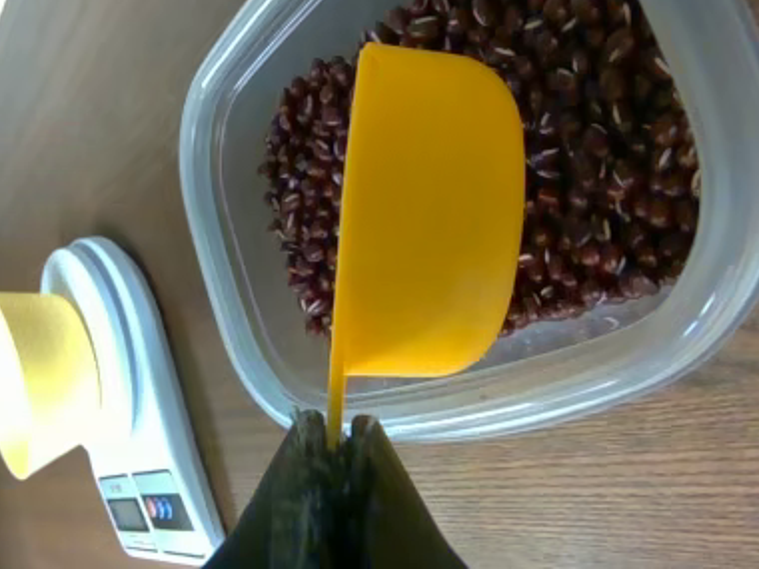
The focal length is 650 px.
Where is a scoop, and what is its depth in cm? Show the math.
Location: (434, 172)
Edge pixels: (418, 375), (445, 55)
Span in pixels = √((445 − 418)² + (375 − 55)²) = 321 px
Real span ≈ 5.6 cm
Distance from the camera = focal length × real span ÷ span in pixels = 650 × 5.6 ÷ 321 = 11.3 cm
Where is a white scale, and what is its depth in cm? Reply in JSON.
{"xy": [144, 460], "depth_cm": 40.7}
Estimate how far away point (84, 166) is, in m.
0.486
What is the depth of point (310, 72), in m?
0.197
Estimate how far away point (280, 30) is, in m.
0.179
